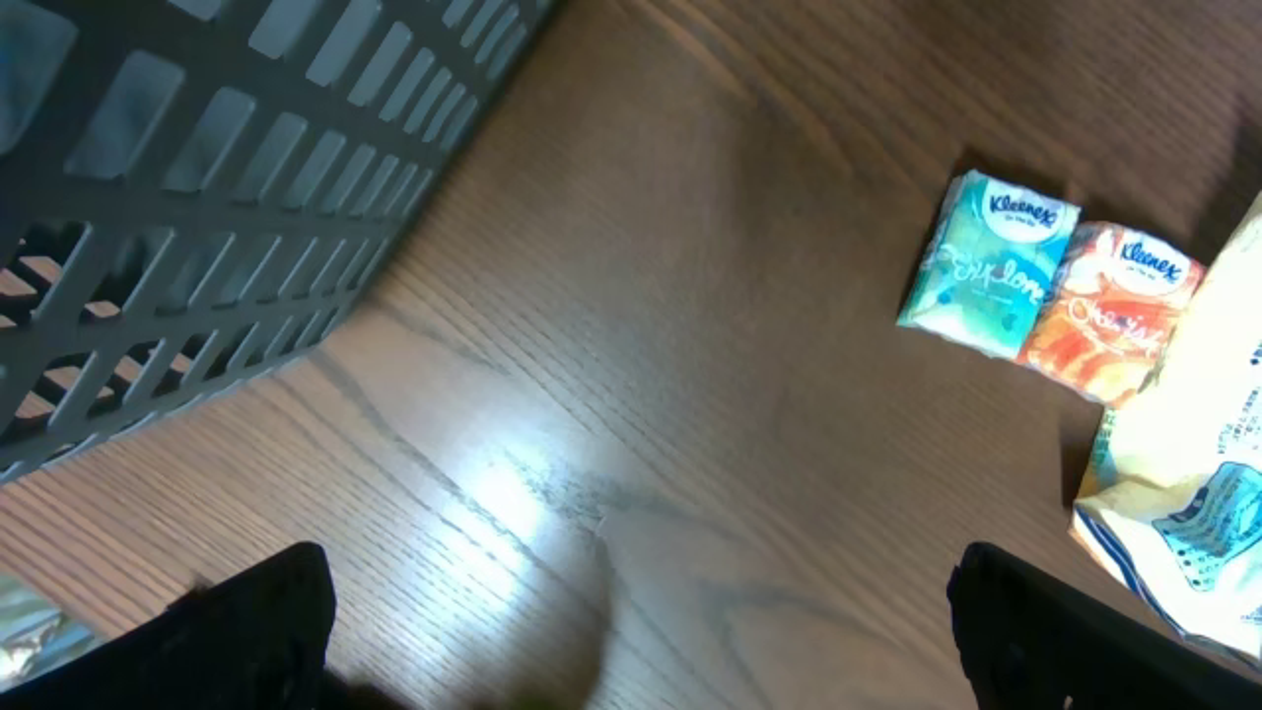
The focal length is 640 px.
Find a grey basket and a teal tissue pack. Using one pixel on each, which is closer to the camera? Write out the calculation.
Grey basket: at (233, 131), depth ~ 15.2 cm
Teal tissue pack: at (1006, 227), depth ~ 28.1 cm
Compare the depths: 15.2 < 28.1
Answer: grey basket
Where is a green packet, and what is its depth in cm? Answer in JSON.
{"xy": [46, 638], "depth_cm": 35.5}
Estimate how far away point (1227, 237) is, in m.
0.305
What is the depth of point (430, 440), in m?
0.334
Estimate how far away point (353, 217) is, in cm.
24.9
